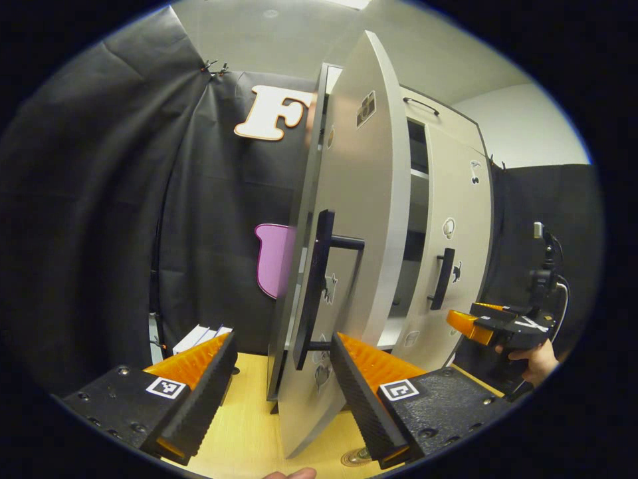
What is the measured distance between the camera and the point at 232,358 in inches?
4.48

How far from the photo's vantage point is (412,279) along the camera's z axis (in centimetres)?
73.5

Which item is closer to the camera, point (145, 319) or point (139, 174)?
point (139, 174)

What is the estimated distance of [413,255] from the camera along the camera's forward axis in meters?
0.730

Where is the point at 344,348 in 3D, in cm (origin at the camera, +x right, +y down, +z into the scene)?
(1.9, 7.9, 11.9)

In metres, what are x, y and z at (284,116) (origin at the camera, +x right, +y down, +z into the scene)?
(-0.106, -0.504, 0.638)

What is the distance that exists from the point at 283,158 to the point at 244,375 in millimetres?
870

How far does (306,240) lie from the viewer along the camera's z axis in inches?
14.03

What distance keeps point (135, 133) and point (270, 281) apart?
66.4 centimetres

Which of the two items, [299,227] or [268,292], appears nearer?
[299,227]

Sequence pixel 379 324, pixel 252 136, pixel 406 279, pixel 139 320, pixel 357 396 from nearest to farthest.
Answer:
pixel 357 396 → pixel 379 324 → pixel 139 320 → pixel 252 136 → pixel 406 279

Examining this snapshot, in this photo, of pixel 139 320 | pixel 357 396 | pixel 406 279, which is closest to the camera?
pixel 357 396

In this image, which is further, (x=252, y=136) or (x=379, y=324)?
(x=252, y=136)

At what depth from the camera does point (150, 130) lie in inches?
14.40

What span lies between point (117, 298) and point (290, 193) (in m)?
0.657

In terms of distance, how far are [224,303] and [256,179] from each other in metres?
0.497

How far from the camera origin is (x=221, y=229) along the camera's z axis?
0.635 metres

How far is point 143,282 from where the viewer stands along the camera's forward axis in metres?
0.453

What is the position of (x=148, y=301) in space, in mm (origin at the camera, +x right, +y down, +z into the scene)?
(-509, 216, 466)

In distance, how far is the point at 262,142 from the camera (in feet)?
2.091

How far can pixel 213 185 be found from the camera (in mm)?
609

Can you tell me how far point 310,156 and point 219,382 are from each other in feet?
1.230

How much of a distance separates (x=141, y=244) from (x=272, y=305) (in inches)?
19.16
